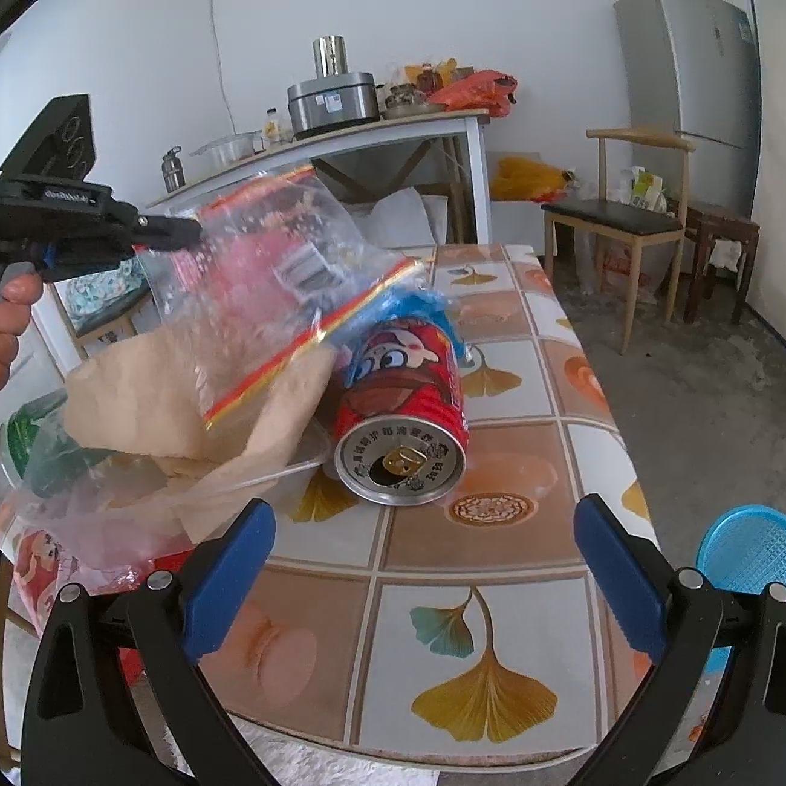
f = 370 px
Based on the photo, is the red can near (399, 424) too wide to grip with fingers that open to 0.1 m? Write 1 for yes and 0 for no. -> 0
To be at the red bag near (487, 88), must the red can near (399, 424) go farther from the camera or closer to it? -> farther
On screen, must the red bag near (487, 88) move down or up to reach the red can near (399, 424)? -> down
